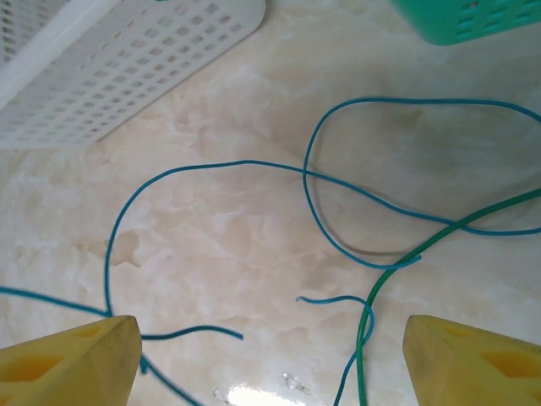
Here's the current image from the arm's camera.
If someone looks at a mirrored copy of this photo, which side, right or left, should they search for the white basket at (85,63)? -> Right.
If someone blew on the teal basket at (444,21) from the side facing away from the middle of the photo, which way would it drift in the image, right or left? -> Left.
